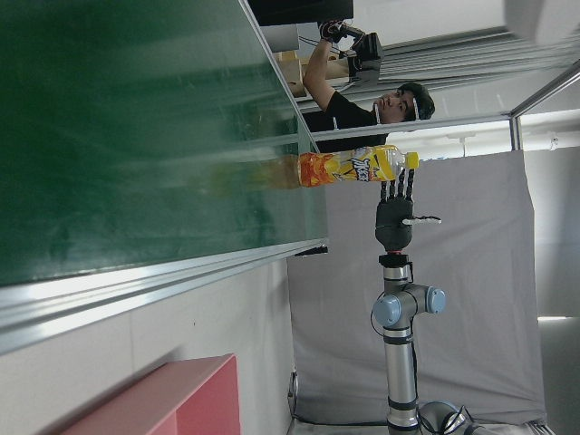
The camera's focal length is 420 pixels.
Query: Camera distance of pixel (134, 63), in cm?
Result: Approximately 19.9 centimeters.
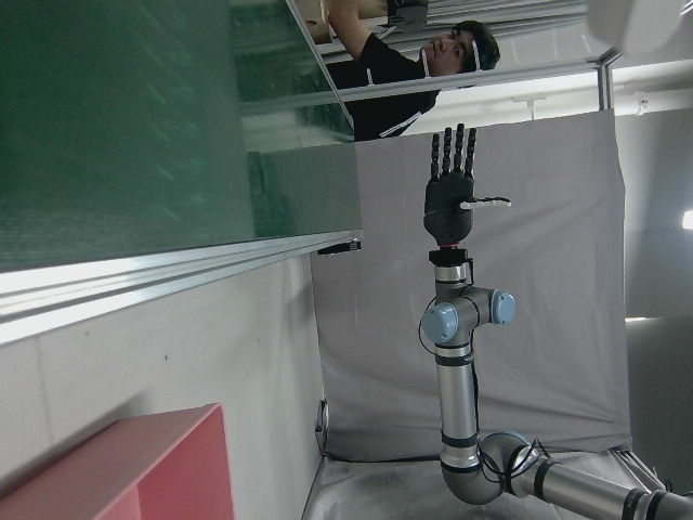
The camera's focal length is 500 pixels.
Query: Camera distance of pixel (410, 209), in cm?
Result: Approximately 152.4 centimeters.
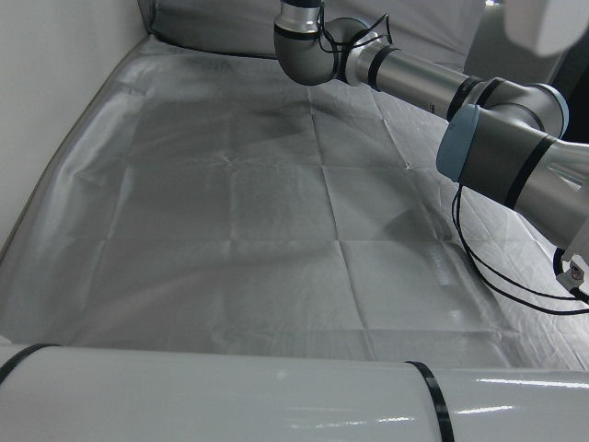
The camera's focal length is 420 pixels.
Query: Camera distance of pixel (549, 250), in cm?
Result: Approximately 74.5 centimeters.
